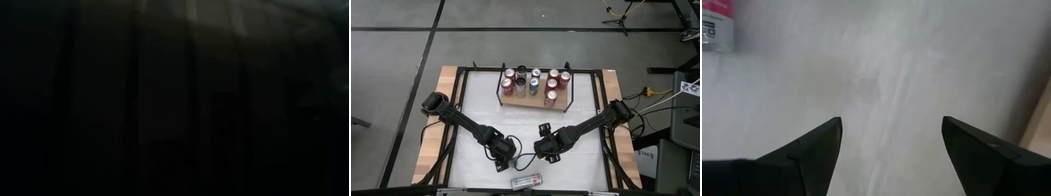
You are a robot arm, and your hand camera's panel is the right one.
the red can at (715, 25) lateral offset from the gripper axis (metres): left by 0.14
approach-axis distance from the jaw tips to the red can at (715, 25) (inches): 2
